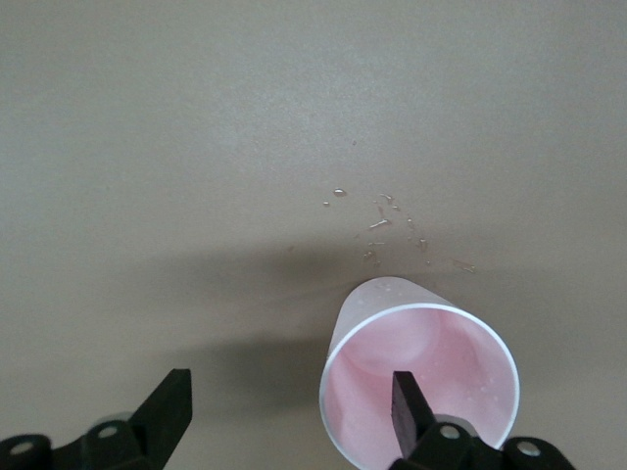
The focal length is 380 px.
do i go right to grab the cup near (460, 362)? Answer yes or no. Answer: Yes
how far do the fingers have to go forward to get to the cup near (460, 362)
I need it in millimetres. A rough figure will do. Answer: Approximately 18 mm
